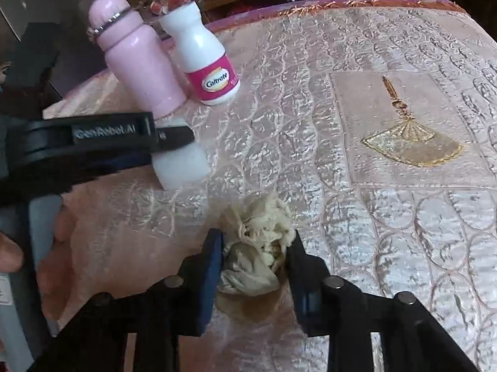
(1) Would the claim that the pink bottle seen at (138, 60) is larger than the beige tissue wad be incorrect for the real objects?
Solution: no
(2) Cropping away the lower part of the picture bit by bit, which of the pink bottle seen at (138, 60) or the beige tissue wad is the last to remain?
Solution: the pink bottle
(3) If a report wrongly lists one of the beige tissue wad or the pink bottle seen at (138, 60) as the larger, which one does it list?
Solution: the beige tissue wad
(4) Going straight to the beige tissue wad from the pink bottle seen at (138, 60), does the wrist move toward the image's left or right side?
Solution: right
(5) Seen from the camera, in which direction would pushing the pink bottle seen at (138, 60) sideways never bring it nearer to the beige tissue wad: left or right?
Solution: left
